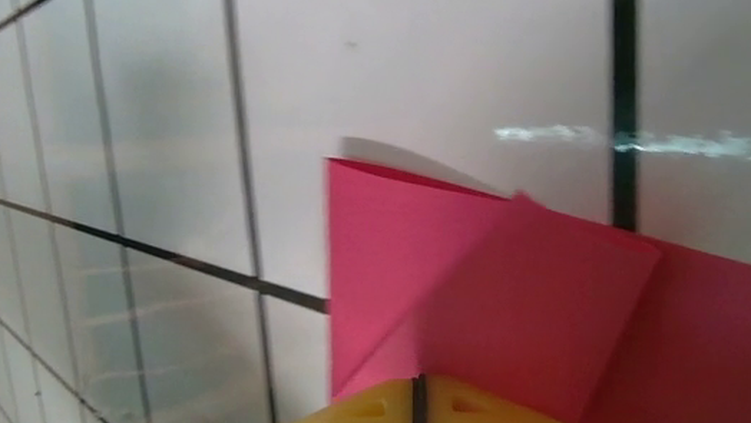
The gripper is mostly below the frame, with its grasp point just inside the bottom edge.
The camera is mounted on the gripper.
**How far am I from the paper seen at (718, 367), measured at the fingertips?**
About 1.8 in.

